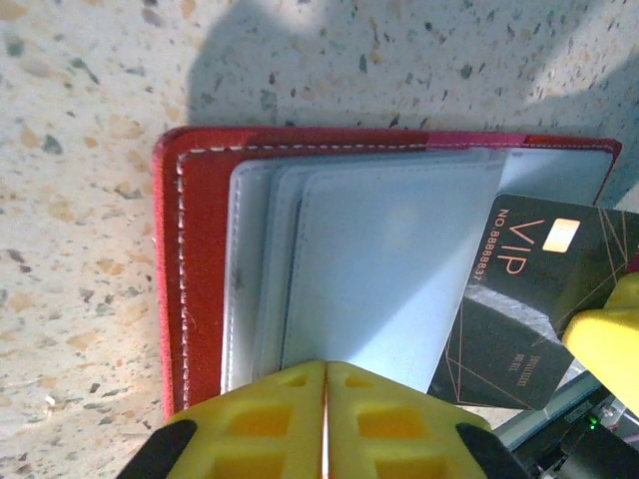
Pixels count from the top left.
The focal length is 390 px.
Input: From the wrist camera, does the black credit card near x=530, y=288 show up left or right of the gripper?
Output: To bring the tool in line with the black credit card near x=530, y=288, nudge it right.
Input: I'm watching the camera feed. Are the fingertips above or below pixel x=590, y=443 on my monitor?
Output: In the image, the fingertips are above pixel x=590, y=443.
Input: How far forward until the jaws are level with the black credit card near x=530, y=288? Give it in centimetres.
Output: In the pointing direction, the distance still to close between the jaws and the black credit card near x=530, y=288 is 4.0 cm.
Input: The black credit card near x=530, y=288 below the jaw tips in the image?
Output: No.
